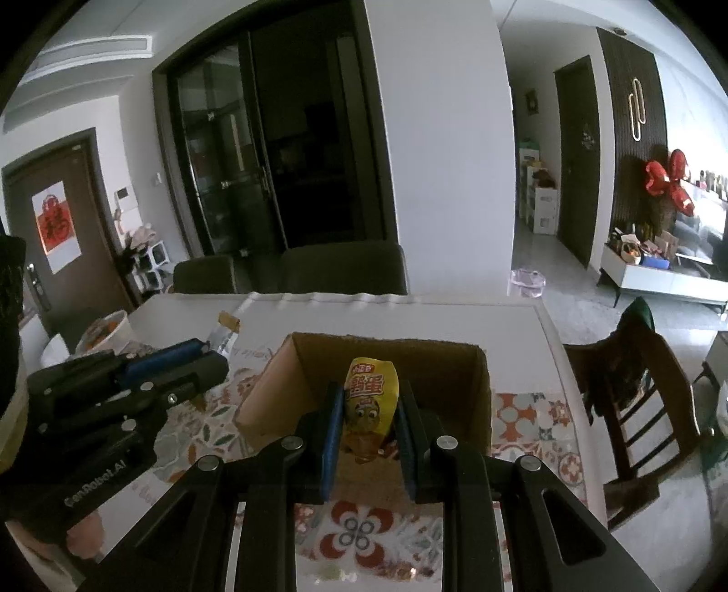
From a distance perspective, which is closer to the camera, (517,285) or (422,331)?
(422,331)

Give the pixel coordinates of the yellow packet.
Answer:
(371, 396)

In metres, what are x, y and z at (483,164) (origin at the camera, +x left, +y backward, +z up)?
(-0.527, -1.074, 0.683)

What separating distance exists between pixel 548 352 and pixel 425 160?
1037 mm

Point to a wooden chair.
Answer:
(637,401)

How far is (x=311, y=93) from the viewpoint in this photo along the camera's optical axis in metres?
1.175

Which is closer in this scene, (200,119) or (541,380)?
(541,380)

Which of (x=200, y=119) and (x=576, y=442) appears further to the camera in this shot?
(x=200, y=119)

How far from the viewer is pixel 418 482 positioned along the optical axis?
66 millimetres

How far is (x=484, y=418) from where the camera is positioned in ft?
0.726

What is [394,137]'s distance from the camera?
1096mm

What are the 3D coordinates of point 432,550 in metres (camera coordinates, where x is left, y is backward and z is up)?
(-0.070, -0.222, -0.262)

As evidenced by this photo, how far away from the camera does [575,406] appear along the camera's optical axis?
33.4 cm

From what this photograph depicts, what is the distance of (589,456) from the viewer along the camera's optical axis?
25.9 cm

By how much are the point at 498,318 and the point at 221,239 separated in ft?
6.326

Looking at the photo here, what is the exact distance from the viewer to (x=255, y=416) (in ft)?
0.870

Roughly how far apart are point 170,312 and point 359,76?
1.356 metres

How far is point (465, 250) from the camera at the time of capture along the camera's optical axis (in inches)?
52.73

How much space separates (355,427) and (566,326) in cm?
194.2
